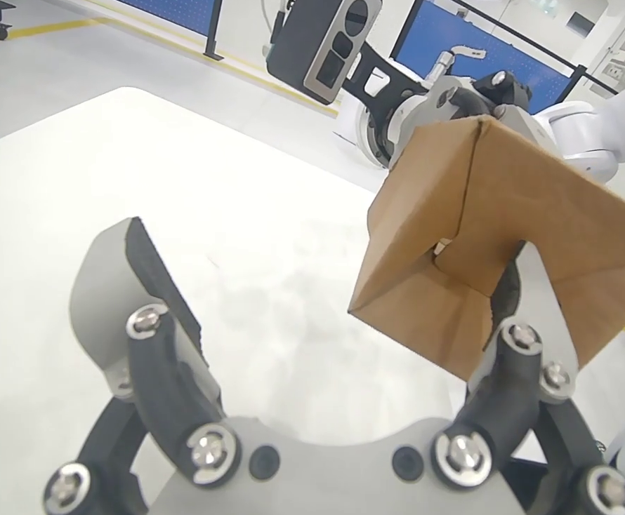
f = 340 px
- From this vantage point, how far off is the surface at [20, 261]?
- 12.2 in
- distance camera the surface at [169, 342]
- 3.1 in
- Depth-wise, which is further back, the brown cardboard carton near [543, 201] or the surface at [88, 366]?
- the surface at [88, 366]
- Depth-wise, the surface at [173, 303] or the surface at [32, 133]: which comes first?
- the surface at [173, 303]
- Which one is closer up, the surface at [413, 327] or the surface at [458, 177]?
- the surface at [458, 177]
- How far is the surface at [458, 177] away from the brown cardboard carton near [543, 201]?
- 1.1 in
